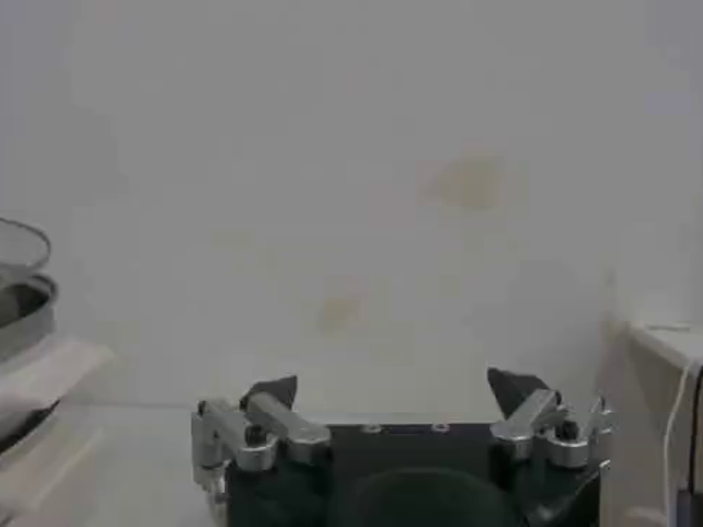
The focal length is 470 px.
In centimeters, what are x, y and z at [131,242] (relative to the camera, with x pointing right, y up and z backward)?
(-26.7, 2.5, -57.7)

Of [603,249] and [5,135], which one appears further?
[603,249]

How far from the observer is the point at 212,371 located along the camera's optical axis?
61.3 centimetres

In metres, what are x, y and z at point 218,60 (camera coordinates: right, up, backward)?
(-0.153, 0.233, -0.545)

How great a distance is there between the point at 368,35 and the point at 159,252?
0.362 m

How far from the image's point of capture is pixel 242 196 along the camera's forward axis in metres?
0.574

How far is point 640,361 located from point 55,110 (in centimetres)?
81.2

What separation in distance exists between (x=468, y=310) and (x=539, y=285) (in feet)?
0.326

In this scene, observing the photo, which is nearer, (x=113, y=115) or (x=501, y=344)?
(x=113, y=115)

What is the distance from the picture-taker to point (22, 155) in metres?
0.549

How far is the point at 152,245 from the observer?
1.902ft

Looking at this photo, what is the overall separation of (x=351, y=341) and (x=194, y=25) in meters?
0.419

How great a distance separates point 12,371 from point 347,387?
1.345ft

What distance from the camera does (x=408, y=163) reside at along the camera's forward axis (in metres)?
0.575

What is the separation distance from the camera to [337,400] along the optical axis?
24.63 inches

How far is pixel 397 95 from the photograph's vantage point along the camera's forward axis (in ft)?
1.838

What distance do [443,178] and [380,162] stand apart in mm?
81

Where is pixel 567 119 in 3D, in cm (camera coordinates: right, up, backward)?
(27.1, 18.0, -57.2)

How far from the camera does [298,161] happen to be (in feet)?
1.868

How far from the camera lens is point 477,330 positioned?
0.616 meters
